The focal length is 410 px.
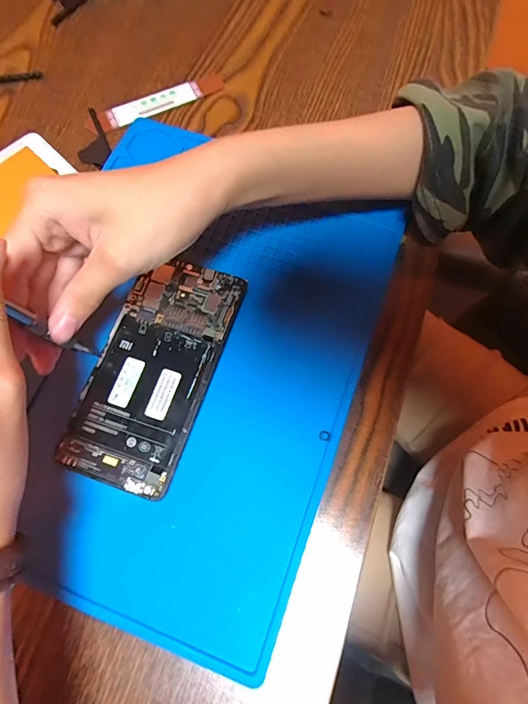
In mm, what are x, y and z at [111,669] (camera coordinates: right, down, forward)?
(-80, 166, 220)

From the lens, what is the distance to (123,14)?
373mm

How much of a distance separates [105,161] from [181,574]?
0.299m

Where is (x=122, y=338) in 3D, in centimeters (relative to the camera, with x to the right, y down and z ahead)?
(-9.2, -0.9, 26.9)

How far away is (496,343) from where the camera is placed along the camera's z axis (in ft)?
1.977

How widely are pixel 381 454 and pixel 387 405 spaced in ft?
0.100

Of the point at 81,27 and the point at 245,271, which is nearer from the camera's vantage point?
the point at 245,271

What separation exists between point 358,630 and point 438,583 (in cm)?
14.9

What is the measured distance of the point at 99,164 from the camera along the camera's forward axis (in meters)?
0.321

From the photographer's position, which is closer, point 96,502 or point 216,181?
point 216,181

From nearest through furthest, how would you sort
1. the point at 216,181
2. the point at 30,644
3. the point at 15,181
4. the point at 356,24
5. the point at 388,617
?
1. the point at 216,181
2. the point at 30,644
3. the point at 15,181
4. the point at 356,24
5. the point at 388,617

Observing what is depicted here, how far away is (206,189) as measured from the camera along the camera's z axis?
0.203m

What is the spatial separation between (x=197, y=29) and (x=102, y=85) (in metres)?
0.104

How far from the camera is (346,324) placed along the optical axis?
273 millimetres

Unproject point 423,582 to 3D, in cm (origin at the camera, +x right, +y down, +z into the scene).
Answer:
(16.4, 23.5, 42.2)

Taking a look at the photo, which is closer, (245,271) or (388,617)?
(245,271)

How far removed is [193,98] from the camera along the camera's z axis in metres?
0.340

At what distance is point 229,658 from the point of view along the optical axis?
0.713 feet

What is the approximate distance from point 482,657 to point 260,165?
1.093ft

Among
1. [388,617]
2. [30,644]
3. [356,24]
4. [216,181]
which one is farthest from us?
[388,617]

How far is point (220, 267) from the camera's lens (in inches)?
11.28

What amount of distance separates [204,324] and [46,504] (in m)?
0.139

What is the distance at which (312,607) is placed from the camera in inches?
9.29
